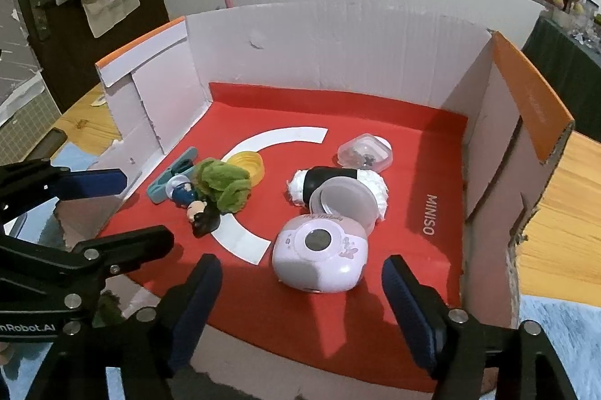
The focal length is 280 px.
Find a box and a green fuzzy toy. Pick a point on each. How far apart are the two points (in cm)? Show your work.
Box: pixel (478, 128), depth ~ 17.5 cm
Green fuzzy toy: pixel (218, 181), depth ~ 17.0 cm
Offset in the image plane ~ 19.0 cm
Depth offset = 17.5 - 17.0 = 0.5 cm
Straight-line distance = sqrt(offset in the image plane**2 + depth offset**2) = sqrt(19.0**2 + 0.5**2) = 19.0 cm
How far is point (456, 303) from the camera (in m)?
0.125
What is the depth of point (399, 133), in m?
0.220
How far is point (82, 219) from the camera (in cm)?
16.7
